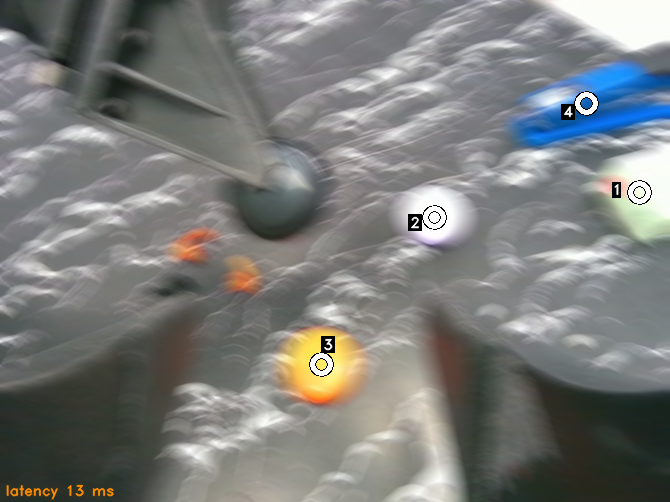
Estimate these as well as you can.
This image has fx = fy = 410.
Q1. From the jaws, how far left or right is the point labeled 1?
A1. 22.1 centimetres to the right

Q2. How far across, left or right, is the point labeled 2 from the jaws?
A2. 8.5 centimetres to the right

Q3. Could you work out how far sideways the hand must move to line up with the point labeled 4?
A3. 21.3 centimetres to the right

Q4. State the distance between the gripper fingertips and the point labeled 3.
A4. 12.8 centimetres

